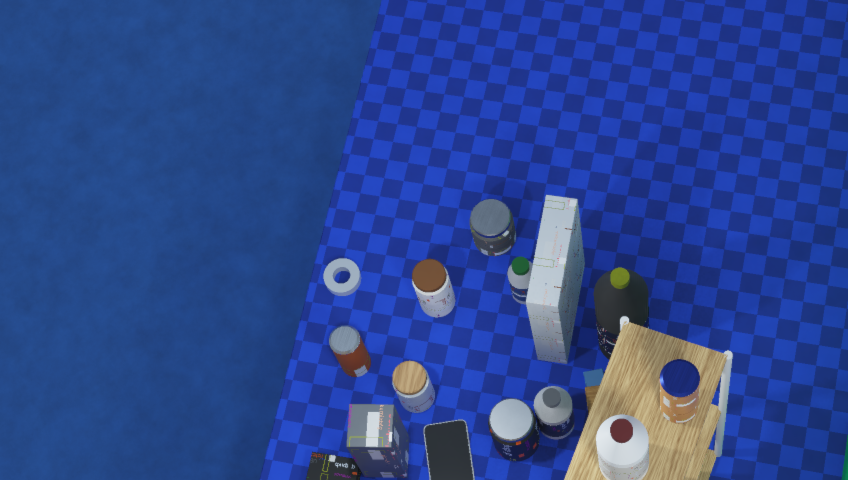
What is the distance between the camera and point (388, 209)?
3.244m

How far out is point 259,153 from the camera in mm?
4248

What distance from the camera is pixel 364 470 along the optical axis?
3.019m

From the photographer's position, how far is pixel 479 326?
3.138m

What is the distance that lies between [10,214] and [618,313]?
1.926 metres

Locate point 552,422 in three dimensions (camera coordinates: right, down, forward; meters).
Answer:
(0.212, 0.301, 2.952)

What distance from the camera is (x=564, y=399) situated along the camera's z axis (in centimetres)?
294.8

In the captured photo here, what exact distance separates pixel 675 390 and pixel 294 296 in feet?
6.041

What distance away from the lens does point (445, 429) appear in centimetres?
306.6

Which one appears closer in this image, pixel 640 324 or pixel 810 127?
pixel 640 324

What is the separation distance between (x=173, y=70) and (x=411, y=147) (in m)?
1.251

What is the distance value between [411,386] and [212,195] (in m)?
1.366

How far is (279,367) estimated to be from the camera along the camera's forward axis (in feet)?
13.248

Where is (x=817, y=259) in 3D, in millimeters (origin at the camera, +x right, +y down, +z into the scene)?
(684, 34, 3107)

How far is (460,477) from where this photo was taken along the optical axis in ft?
9.946

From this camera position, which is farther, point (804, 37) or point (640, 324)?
point (804, 37)

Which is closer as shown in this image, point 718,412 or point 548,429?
point 718,412
